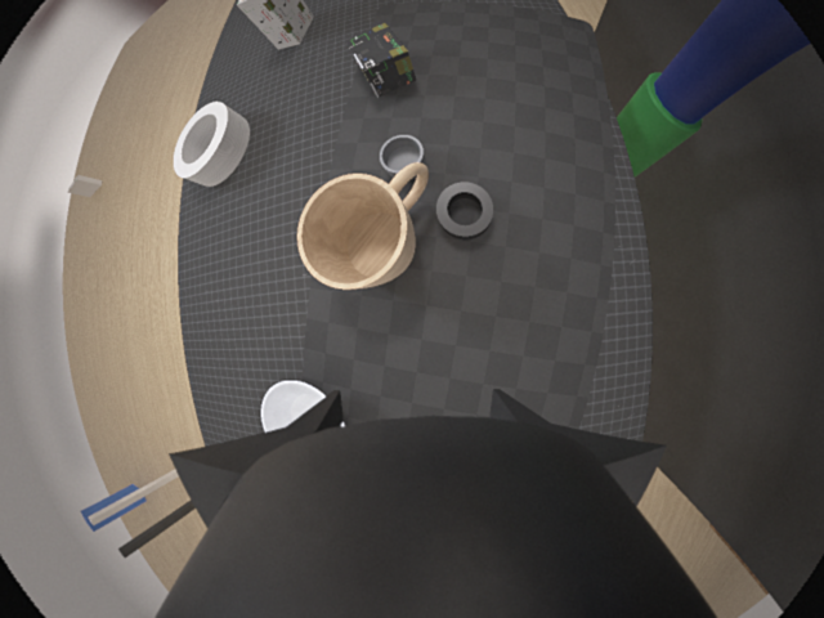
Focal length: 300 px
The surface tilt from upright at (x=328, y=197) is 2 deg.
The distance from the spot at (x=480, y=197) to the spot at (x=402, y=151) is 9.6 cm.
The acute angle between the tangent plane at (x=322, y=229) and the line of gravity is 5 deg.
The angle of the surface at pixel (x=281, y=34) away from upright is 0 deg.
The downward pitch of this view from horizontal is 79 deg.
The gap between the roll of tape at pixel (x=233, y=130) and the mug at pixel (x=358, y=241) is 19.9 cm.
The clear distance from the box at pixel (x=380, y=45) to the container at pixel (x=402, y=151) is 7.9 cm.
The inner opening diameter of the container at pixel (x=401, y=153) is 3.7 cm.
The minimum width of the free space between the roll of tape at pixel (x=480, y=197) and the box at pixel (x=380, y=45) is 14.8 cm.
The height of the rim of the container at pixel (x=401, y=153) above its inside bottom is 1.9 cm.
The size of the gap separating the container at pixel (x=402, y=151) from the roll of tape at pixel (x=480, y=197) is 3.4 cm.
